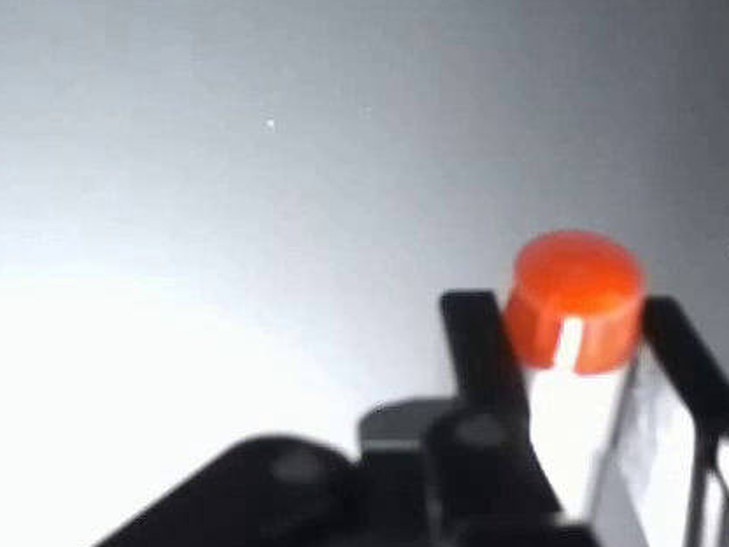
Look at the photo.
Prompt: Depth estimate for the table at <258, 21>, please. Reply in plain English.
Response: The camera sees the table at <258, 21> at a depth of 28.7 cm.

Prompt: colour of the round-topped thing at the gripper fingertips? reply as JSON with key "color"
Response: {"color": "orange-red"}

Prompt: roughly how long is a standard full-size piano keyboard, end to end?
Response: About 1.2 m

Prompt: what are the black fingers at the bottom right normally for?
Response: Gripping and holding objects

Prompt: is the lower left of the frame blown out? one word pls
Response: Yes

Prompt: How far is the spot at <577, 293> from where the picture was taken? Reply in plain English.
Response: The spot at <577, 293> lies at roughly 15.7 cm from the camera.

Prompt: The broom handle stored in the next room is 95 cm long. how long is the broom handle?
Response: 95 cm

